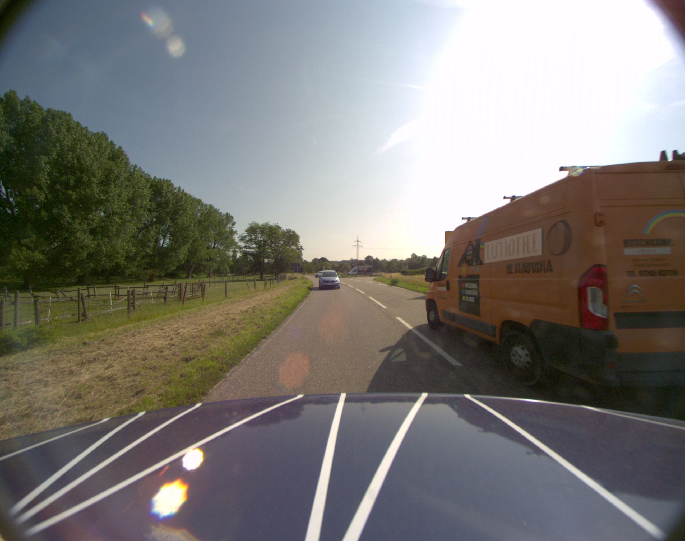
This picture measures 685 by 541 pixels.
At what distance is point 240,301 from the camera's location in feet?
53.2

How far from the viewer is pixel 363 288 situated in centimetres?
2155

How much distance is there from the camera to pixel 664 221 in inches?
66.6

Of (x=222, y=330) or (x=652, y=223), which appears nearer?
(x=652, y=223)

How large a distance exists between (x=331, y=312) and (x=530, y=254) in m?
7.58

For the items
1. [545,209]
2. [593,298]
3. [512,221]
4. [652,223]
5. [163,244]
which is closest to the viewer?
[652,223]

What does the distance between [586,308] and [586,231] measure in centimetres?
70

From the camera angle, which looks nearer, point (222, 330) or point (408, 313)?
point (222, 330)

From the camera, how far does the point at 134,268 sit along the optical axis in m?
61.2

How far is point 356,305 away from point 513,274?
8.60m

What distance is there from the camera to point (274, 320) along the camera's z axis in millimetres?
7762

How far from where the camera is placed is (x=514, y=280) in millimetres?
3103

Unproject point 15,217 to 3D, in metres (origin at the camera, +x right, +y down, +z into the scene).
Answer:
(-48.60, -8.22, 35.61)

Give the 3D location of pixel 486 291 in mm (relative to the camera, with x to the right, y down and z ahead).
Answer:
(2200, 278, 3709)

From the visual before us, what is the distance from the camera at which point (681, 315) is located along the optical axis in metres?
1.58

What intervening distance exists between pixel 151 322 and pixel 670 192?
14.1 metres

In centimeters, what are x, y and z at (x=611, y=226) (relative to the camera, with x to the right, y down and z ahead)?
(224, -39, 201)

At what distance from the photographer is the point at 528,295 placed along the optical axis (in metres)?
2.82

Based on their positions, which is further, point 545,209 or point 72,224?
point 72,224

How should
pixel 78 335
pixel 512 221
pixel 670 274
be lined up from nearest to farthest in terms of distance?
pixel 670 274 < pixel 512 221 < pixel 78 335

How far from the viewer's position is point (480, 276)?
3.84 m

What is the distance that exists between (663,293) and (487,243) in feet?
7.13

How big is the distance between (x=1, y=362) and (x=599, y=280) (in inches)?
450
